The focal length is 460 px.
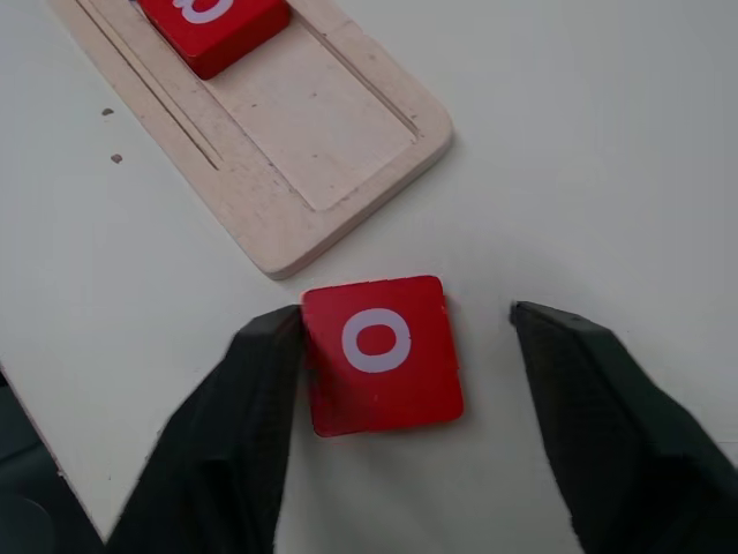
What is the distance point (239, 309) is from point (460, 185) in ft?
0.228

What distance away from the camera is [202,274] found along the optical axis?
125mm

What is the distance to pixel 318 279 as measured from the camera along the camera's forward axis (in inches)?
4.84

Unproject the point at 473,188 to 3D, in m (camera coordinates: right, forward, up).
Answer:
(0.032, 0.129, 0.023)

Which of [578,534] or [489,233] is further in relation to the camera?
[489,233]

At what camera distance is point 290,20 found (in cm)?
14.1

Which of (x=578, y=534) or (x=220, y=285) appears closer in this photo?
(x=578, y=534)

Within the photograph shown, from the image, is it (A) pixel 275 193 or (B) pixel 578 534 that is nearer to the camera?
(B) pixel 578 534

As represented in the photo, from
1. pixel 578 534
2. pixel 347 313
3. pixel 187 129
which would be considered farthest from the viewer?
pixel 187 129

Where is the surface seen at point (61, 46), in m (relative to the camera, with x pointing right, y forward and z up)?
(-0.093, 0.146, 0.071)

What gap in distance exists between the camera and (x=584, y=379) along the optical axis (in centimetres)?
7.3

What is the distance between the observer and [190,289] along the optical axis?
0.408ft

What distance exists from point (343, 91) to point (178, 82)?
0.049 metres

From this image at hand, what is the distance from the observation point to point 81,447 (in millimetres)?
114

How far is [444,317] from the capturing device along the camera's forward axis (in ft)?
0.337

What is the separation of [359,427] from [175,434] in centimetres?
4.1

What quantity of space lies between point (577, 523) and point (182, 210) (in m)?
0.118

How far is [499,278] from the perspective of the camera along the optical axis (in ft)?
0.399

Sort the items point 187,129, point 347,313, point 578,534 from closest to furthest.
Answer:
1. point 578,534
2. point 347,313
3. point 187,129

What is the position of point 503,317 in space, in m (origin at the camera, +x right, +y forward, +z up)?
(0.037, 0.118, -0.012)

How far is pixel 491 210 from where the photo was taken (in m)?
0.127

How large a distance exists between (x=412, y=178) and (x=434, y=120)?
0.74 inches
